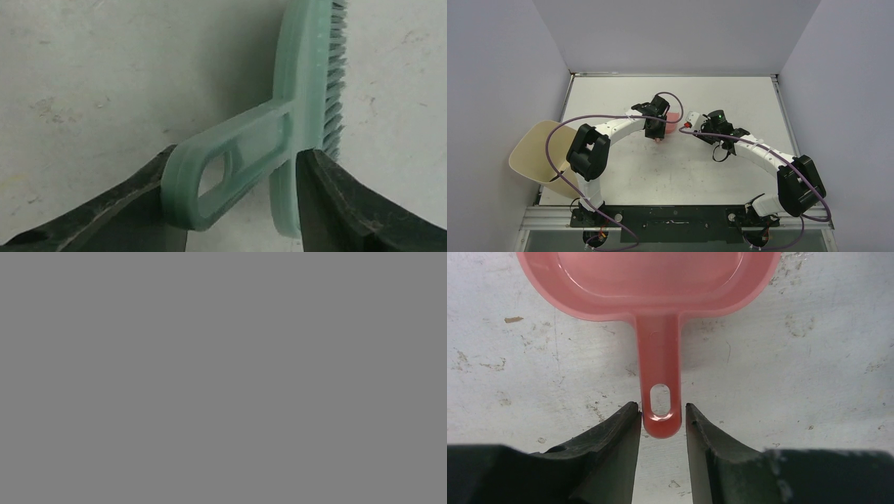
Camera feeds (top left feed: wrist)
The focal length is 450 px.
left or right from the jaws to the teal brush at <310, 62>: right
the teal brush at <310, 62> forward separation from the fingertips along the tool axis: 2.2 inches
